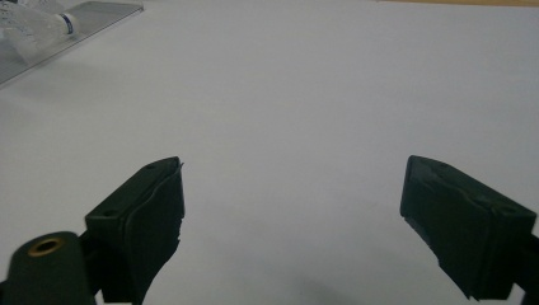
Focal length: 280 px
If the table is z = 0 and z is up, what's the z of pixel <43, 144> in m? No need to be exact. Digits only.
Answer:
0.00
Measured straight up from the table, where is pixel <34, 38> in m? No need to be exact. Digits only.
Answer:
0.02
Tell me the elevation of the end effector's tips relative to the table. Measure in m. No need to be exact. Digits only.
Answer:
0.05
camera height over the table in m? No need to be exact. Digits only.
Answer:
0.14
